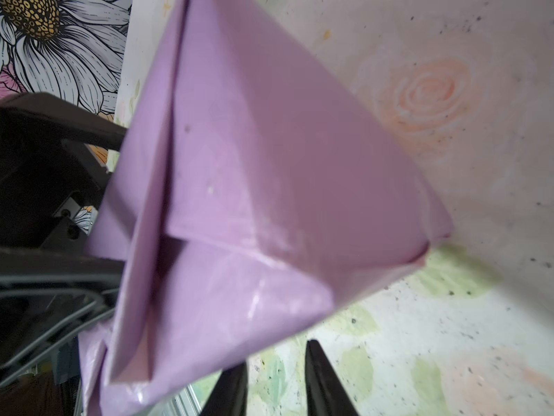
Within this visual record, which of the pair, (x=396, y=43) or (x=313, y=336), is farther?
(x=313, y=336)

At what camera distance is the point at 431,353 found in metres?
0.131

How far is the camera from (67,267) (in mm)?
65

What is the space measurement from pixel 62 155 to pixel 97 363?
3.67 inches

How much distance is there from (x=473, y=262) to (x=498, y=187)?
3.7 cm

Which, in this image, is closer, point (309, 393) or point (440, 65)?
point (309, 393)

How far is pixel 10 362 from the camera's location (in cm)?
7.9

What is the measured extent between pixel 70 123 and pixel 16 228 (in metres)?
0.053

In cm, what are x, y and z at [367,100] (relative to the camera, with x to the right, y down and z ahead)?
(6.0, -6.6, 15.8)

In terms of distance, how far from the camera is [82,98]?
0.509 m

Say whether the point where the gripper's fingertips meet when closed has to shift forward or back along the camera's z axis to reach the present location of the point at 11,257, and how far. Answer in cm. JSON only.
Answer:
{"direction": "back", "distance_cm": 2.9}

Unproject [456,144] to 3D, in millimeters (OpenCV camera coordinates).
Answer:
(96, -31, 127)

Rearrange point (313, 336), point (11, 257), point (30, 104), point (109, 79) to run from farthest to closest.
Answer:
point (109, 79) → point (313, 336) → point (30, 104) → point (11, 257)

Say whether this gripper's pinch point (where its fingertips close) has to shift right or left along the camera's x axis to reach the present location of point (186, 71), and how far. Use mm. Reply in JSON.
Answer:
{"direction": "left", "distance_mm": 18}

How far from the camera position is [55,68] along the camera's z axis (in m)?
0.462

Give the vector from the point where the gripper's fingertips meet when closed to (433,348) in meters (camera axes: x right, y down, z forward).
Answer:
(0.091, 0.020, 0.039)

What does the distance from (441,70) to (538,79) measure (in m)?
0.040

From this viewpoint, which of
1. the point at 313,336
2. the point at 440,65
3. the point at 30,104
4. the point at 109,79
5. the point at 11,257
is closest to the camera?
the point at 11,257

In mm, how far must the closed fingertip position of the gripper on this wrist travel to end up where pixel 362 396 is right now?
110

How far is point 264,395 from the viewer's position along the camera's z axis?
0.214 metres

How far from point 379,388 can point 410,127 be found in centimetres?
15.6

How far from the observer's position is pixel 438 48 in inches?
5.27

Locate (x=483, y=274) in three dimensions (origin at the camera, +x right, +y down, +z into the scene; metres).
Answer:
(0.106, 0.032, 0.118)

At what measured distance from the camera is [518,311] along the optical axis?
10.9 cm

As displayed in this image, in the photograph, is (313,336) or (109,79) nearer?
(313,336)

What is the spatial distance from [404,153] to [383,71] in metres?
0.052

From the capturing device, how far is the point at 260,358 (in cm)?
21.7
